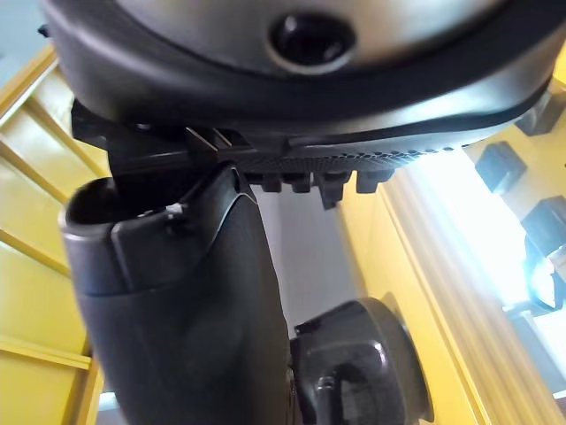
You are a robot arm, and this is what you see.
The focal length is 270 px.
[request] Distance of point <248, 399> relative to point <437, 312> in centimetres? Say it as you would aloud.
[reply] Sixteen centimetres
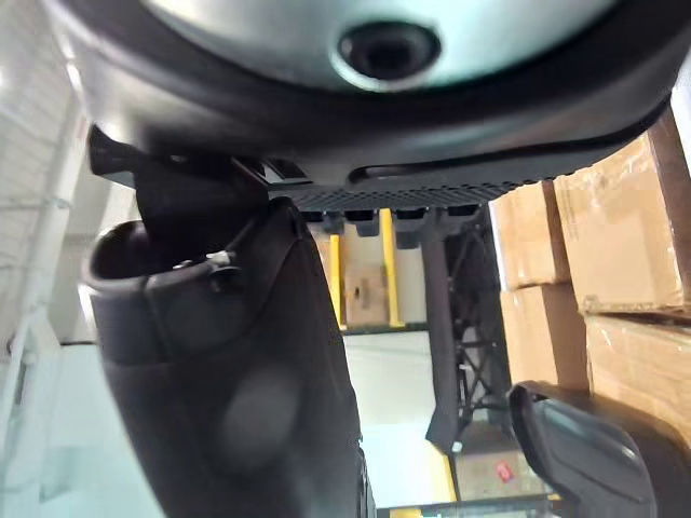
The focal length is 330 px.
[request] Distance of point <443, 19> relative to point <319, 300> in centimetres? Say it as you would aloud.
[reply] Six centimetres
